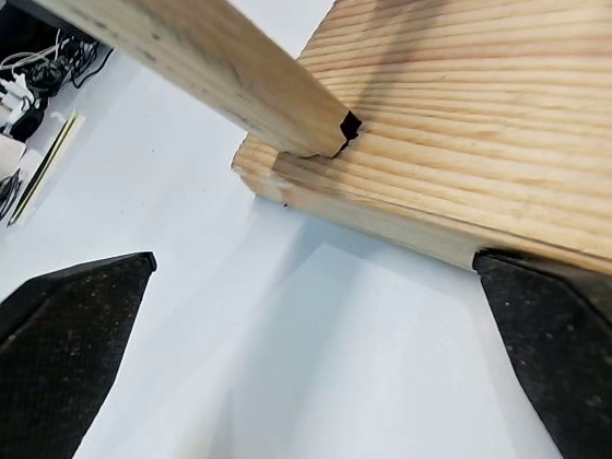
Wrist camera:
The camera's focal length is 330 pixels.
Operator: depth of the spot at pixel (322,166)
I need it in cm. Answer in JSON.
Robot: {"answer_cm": 12.5}
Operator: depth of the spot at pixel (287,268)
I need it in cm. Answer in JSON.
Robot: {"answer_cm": 15.0}
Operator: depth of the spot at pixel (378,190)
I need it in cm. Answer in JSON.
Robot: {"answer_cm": 10.5}
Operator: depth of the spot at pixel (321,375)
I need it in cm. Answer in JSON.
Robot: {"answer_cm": 11.6}
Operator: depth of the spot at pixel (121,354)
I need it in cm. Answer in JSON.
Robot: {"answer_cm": 8.1}
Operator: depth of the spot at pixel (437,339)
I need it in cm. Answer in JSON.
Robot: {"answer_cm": 10.2}
